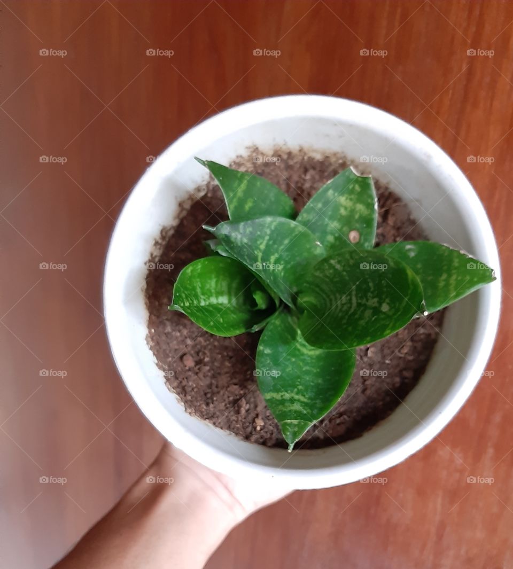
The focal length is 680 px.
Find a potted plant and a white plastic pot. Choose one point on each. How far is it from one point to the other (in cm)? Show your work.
Potted plant: pixel (310, 286), depth ≈ 28.8 cm
White plastic pot: pixel (426, 203), depth ≈ 33.1 cm
Difference in the image plane ≈ 7.2 cm
Depth difference = 33.1 − 28.8 = 4.3 cm
Distance = √(difference in the image plane² + depth difference²) = √(7.2² + 4.3²) = 8.4 cm
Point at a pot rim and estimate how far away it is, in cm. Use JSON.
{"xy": [442, 407], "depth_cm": 30.5}
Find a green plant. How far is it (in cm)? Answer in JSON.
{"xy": [313, 286], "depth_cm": 28.6}
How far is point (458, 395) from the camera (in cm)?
30.4
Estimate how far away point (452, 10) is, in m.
0.39
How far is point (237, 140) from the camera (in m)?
0.33
